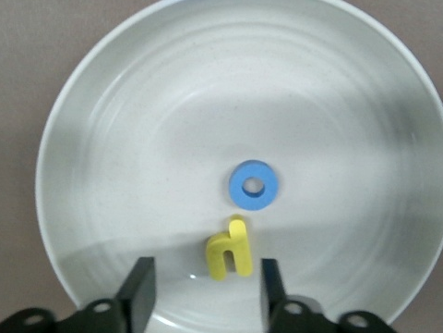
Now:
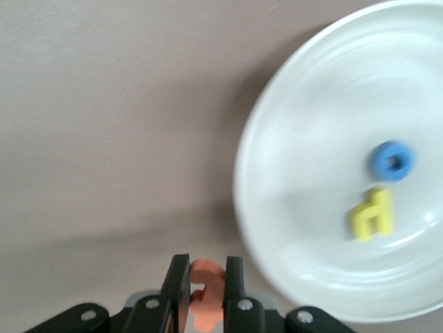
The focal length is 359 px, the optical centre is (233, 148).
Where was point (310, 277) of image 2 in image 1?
hidden
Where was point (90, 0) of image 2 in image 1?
out of view
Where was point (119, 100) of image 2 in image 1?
out of view
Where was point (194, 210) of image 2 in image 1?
[17, 219]
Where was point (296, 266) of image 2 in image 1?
hidden
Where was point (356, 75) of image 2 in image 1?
[206, 76]
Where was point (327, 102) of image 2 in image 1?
[169, 105]
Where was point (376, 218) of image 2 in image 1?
[230, 253]
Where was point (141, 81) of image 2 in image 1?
out of view
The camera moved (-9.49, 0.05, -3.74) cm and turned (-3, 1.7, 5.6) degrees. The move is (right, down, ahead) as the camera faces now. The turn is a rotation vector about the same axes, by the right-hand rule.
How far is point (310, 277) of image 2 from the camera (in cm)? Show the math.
Same point in image 1: hidden, so can't triangulate
Estimated depth ~ 23.5 cm
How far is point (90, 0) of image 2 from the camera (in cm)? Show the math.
Same point in image 1: out of view, so can't triangulate
Estimated depth ~ 19.5 cm
